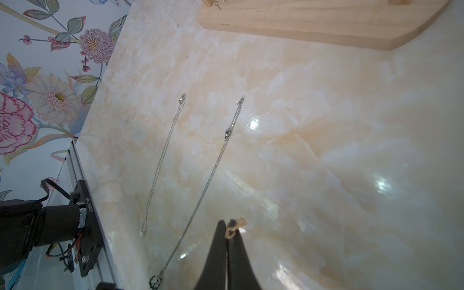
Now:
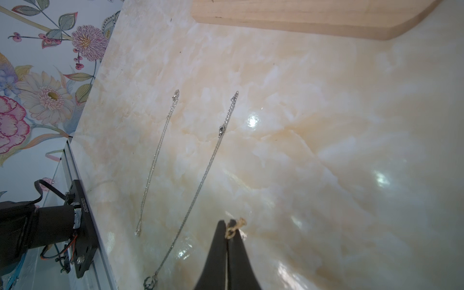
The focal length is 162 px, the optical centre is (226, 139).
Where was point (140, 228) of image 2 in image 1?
[145, 228]
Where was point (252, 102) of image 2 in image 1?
[258, 107]
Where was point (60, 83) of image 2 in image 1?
[66, 85]
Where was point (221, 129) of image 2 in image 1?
[227, 132]
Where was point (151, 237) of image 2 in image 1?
[156, 237]
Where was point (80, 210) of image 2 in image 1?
[85, 210]
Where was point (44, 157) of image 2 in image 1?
[49, 156]
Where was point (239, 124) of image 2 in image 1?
[244, 128]
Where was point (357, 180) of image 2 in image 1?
[359, 183]
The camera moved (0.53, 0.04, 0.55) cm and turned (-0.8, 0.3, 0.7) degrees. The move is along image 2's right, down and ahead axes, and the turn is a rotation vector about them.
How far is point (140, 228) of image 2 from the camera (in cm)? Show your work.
Match in image 1: (145, 228)
Lens distortion: small, but non-square pixels can throw off triangulation
Estimated depth ≈ 22.4 cm
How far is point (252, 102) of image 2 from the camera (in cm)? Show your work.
Match in image 1: (258, 107)
Lens distortion: small
Without the rotation = (258, 107) rotated by (0.8, -0.3, -0.7) degrees = (257, 104)
Disparity in x = 257 - 252 = 5 px, too small to triangulate
Estimated depth ≈ 16.0 cm
